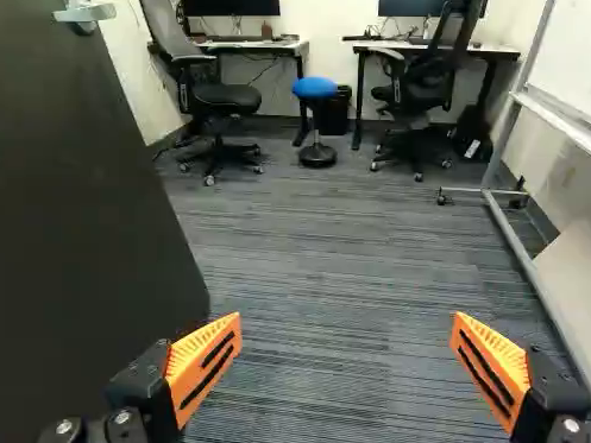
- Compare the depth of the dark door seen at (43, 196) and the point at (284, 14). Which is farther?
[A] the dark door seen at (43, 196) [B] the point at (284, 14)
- B
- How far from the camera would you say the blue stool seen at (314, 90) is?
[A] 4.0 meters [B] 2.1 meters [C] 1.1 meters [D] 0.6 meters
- B
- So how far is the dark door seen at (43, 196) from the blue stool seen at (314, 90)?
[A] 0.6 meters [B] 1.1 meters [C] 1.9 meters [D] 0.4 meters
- C
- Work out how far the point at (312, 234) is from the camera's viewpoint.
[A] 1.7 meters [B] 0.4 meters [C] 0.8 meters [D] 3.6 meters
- A
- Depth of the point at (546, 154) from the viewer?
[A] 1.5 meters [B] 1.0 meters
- A
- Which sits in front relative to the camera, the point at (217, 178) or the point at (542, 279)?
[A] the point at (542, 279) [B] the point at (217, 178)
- A
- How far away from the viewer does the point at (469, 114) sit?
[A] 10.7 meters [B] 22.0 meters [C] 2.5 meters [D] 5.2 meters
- C
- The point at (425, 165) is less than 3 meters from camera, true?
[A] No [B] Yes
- B
